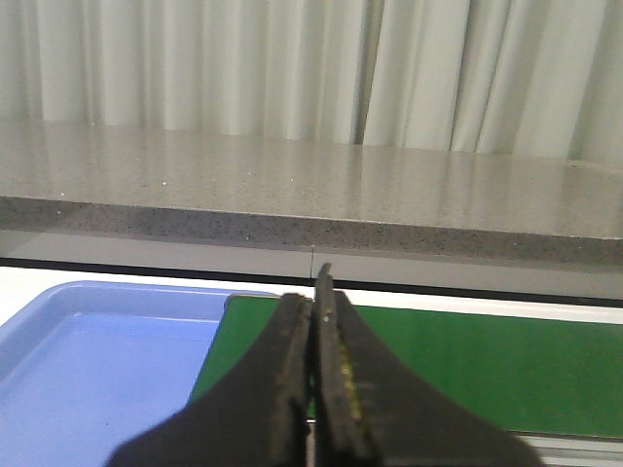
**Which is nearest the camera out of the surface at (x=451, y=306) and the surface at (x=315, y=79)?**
surface at (x=451, y=306)

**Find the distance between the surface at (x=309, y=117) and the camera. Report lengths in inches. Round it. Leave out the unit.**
46

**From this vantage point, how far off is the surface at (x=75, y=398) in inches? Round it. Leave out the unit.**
16

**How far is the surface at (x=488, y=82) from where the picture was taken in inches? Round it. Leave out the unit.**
44

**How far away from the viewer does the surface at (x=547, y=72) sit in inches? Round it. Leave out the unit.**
44

